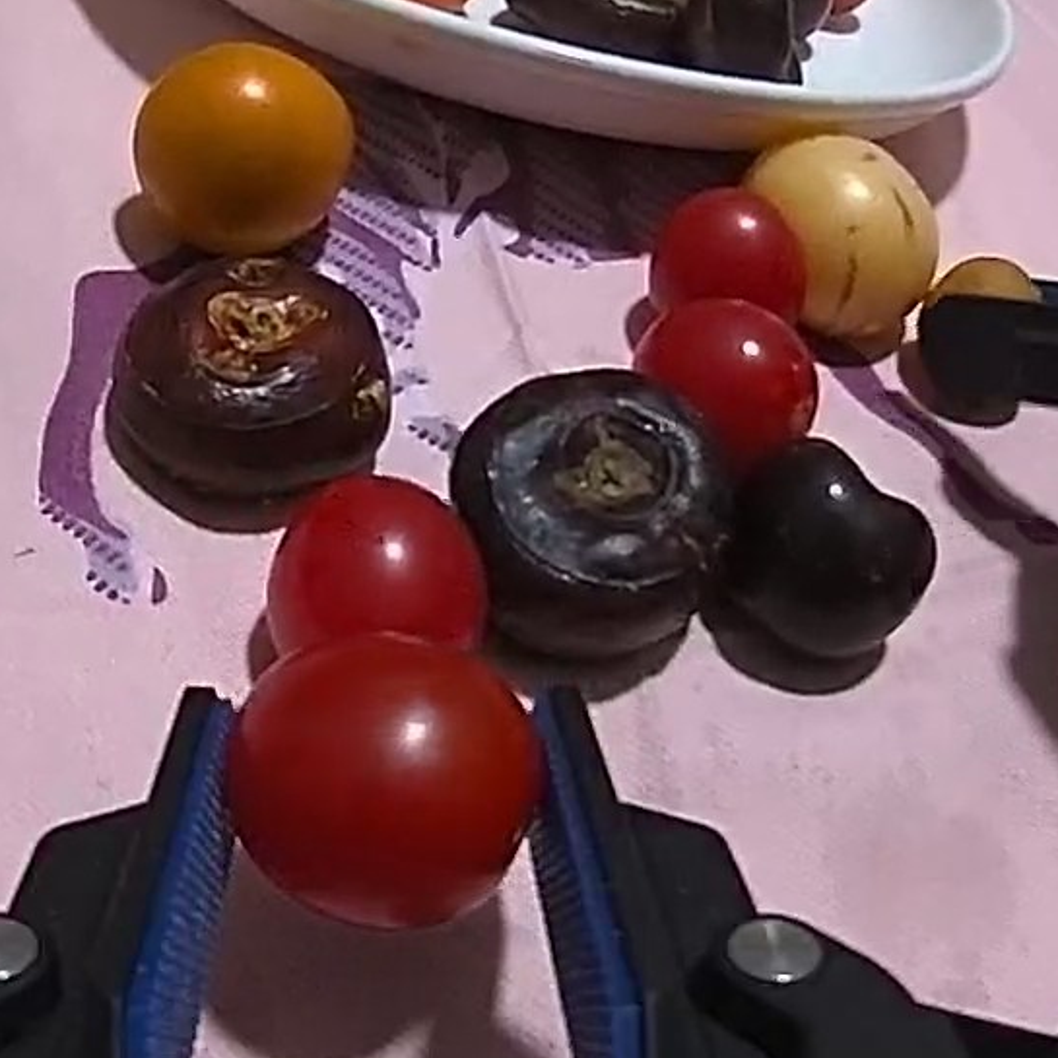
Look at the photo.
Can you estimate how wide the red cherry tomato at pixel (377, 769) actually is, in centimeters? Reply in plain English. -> The red cherry tomato at pixel (377, 769) is approximately 2.9 cm in width.
